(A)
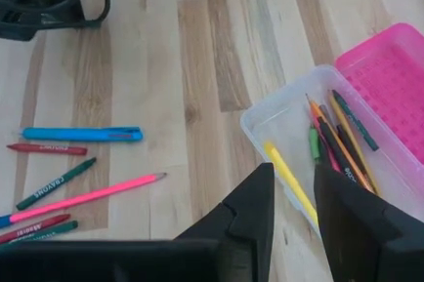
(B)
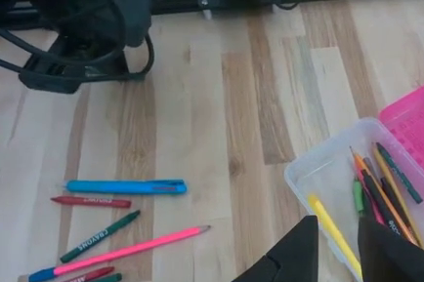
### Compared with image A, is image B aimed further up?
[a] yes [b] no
[a]

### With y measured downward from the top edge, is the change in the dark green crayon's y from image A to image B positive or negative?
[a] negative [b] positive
[b]

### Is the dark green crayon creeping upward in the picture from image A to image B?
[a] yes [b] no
[b]

